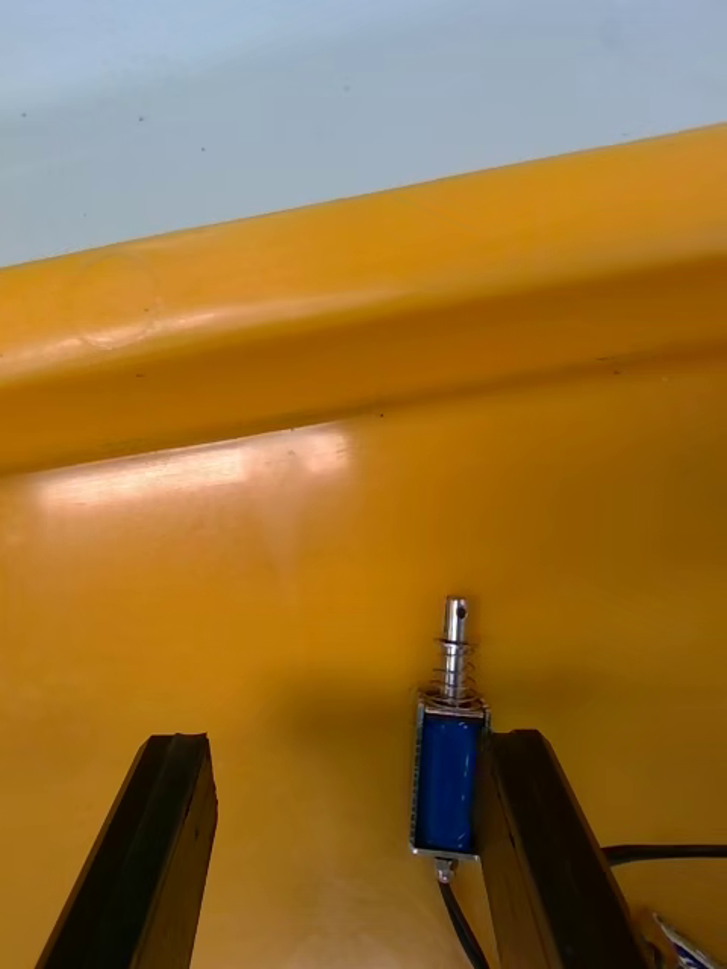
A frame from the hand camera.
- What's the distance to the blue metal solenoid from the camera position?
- 4.9 inches, roughly.
